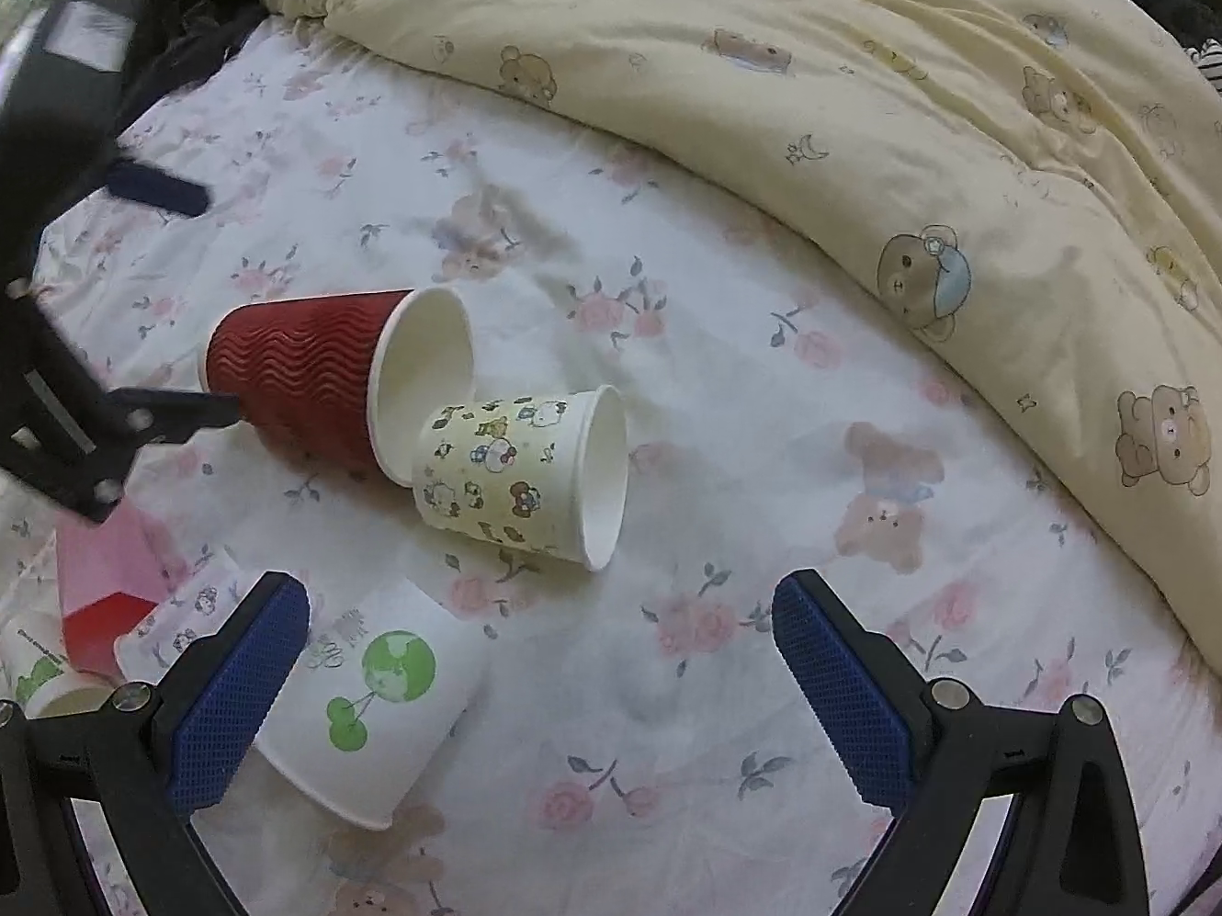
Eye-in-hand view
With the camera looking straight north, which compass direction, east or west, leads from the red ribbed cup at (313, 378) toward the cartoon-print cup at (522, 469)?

east

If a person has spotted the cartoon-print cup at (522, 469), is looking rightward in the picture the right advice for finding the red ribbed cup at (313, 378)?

no

